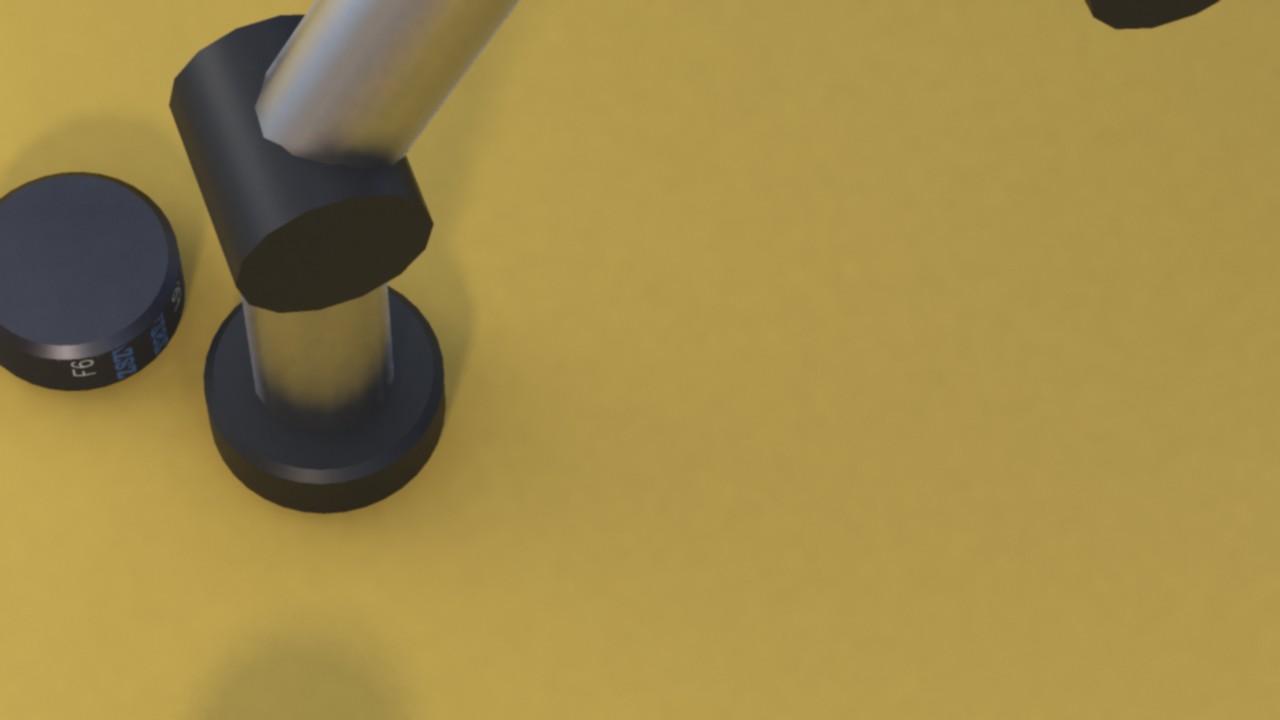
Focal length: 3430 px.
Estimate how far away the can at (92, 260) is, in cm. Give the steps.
Actual size ≈ 8.7 cm
Edges: (92, 173), (92, 388)
Size in pixels = 388 - 173 = 215 px
Distance = focal length * actual size / size in pixels = 3430 * 8.7 / 215 = 138.8 cm
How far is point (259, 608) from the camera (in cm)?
132.3
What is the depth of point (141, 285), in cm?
134.7
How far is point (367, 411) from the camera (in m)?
1.319
